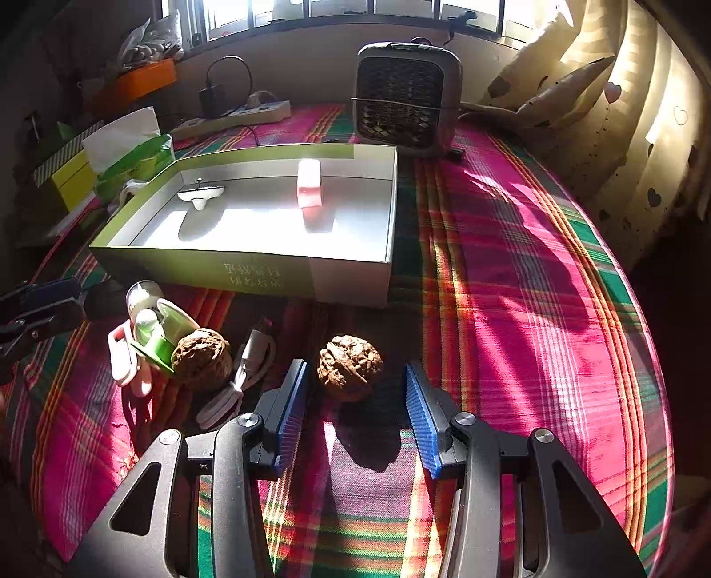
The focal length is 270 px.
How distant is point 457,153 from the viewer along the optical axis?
271mm

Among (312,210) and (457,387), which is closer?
(457,387)

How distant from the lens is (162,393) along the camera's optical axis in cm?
11.7

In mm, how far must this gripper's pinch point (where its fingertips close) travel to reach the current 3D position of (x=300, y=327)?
39

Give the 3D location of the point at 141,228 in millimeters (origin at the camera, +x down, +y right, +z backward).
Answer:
(-69, -210, -205)

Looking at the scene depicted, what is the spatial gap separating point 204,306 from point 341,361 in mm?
101

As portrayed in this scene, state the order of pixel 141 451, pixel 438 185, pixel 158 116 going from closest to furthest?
pixel 141 451 → pixel 438 185 → pixel 158 116

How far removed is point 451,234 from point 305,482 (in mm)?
183

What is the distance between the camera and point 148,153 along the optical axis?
0.880ft

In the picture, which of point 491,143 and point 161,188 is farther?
point 491,143

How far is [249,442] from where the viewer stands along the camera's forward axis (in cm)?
7.0

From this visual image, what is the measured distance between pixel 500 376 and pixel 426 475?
6.3 centimetres

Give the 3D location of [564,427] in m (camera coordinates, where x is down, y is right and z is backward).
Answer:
(0.069, 0.112, -0.101)

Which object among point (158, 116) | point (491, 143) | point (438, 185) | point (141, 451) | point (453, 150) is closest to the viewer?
point (141, 451)

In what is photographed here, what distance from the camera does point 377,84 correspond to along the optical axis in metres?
0.219

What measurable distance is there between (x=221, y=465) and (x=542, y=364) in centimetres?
15.8

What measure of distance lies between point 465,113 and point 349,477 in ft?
1.826

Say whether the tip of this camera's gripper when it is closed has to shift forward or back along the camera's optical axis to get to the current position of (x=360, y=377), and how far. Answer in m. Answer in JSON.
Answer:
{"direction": "back", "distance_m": 0.023}

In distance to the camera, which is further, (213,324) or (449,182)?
(449,182)

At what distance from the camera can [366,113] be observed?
24.8cm

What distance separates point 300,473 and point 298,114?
538 millimetres

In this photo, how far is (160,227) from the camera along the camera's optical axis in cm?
20.6

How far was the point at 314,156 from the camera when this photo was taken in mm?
223

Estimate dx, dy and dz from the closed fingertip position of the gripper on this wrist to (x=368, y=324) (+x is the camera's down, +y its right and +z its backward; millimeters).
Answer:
(-23, 7, -16)

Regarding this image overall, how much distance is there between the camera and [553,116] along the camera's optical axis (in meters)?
0.309

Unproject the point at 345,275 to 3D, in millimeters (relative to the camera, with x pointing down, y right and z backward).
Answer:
(-11, -4, -130)

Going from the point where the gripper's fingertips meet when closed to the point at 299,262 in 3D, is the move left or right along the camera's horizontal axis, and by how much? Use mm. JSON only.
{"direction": "left", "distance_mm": 27}
